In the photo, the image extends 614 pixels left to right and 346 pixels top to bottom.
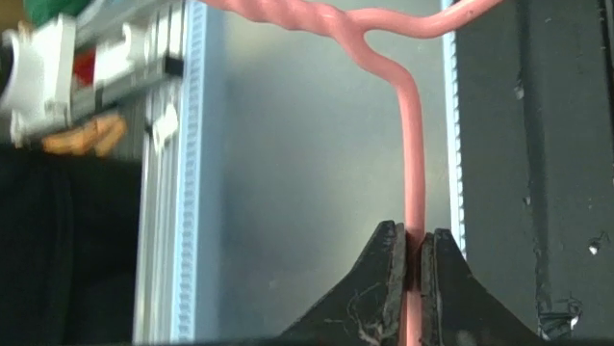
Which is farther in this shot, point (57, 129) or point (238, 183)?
point (57, 129)

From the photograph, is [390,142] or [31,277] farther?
[31,277]

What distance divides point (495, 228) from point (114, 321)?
632 millimetres

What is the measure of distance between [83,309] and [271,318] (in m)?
0.393

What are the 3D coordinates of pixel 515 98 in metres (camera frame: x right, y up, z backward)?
(0.148, 0.053, -0.423)

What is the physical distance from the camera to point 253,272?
2.059 ft

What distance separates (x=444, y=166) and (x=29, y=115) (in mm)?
736

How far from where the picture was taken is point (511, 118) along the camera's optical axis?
0.422 m

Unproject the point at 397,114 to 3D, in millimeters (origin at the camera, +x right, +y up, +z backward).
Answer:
(77, 48, -508)

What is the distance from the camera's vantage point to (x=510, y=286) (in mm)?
405

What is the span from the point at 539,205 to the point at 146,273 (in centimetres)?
51.7

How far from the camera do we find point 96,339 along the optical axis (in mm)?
876

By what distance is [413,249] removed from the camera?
0.412ft

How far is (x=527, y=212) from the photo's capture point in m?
0.403

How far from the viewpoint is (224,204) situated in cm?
68.2

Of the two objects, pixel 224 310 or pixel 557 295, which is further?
pixel 224 310

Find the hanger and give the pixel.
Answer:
(407,143)

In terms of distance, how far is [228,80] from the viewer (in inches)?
28.07
